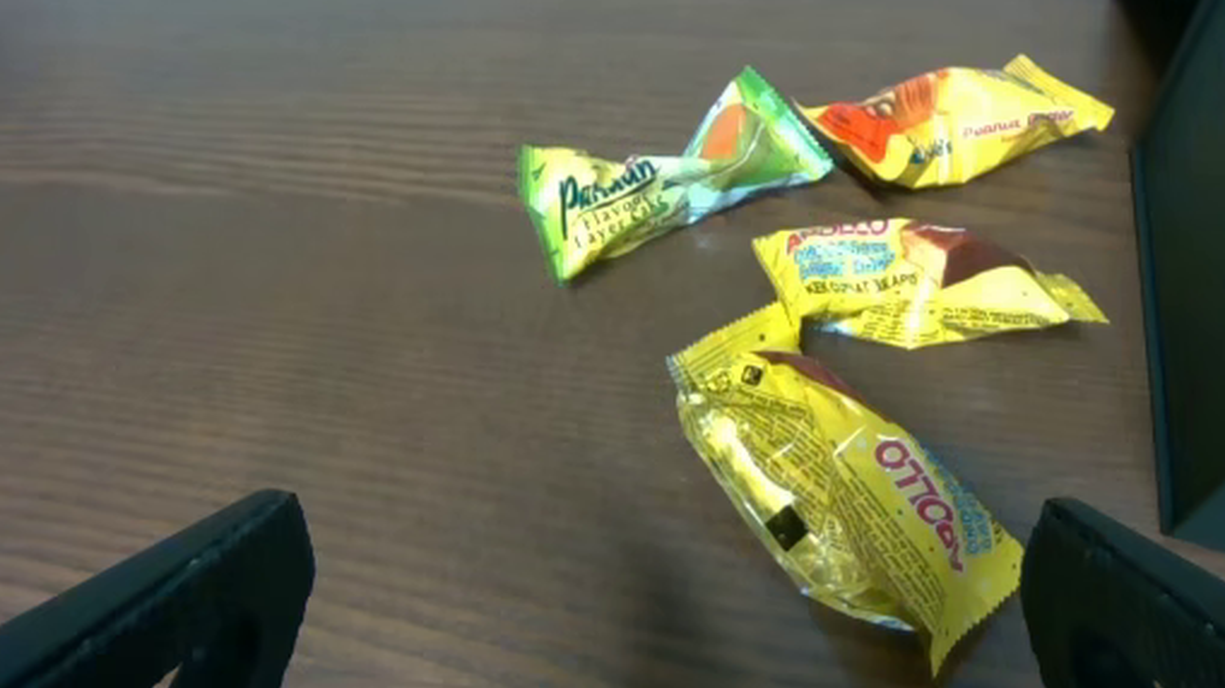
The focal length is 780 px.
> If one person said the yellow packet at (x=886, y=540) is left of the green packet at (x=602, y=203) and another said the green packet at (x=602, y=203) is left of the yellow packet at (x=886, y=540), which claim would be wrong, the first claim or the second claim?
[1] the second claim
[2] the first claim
[2] the first claim
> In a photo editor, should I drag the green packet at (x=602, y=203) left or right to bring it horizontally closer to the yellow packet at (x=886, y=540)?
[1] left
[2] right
[2] right
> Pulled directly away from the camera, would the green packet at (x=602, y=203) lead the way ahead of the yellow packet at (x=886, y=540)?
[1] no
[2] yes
[2] yes
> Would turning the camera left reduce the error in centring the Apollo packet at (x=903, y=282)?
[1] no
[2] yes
[1] no
